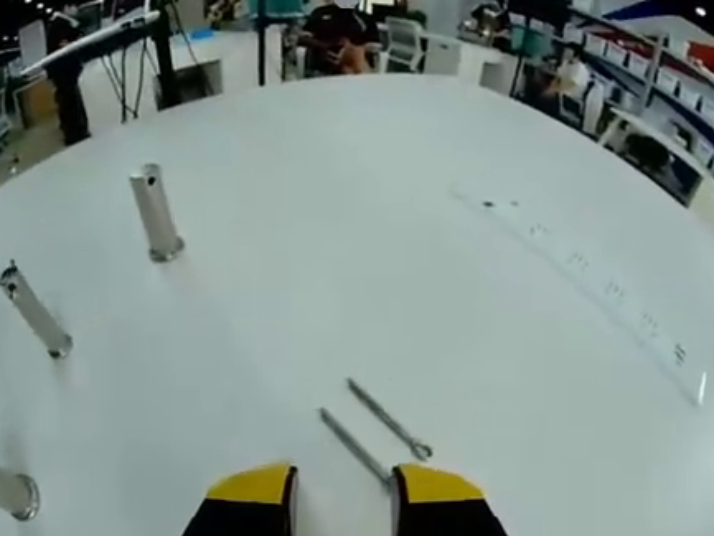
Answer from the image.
1. What's the camera's distance to the surface at [78, 134] (m)?
About 2.410 m.
2. What's the camera's distance to the surface at [165, 464] (m)?
About 0.117 m.
3. What's the camera's distance to the surface at [225, 258] (m)?
About 0.217 m.
4. What's the camera's distance to the surface at [536, 141] (m)?
About 0.508 m.
